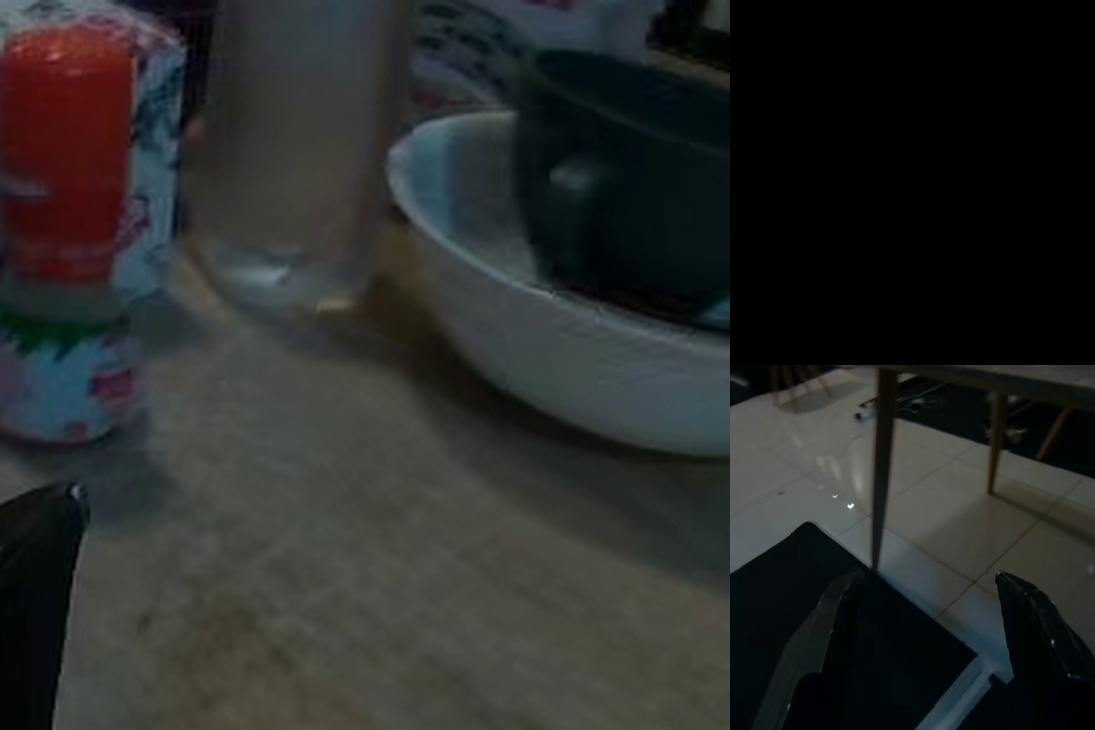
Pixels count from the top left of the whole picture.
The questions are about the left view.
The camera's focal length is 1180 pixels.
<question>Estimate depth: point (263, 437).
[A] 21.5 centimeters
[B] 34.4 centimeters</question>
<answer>[B]</answer>
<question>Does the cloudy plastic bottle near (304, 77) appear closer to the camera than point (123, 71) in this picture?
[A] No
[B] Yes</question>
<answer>[A]</answer>
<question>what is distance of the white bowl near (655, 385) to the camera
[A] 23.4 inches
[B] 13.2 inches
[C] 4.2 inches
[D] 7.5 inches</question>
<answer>[B]</answer>
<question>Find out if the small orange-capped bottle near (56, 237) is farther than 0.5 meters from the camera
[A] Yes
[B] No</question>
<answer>[B]</answer>
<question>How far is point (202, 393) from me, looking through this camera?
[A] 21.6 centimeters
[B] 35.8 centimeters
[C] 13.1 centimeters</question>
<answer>[B]</answer>
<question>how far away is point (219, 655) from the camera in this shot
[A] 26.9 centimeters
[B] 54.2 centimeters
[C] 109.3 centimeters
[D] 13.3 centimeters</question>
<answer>[A]</answer>
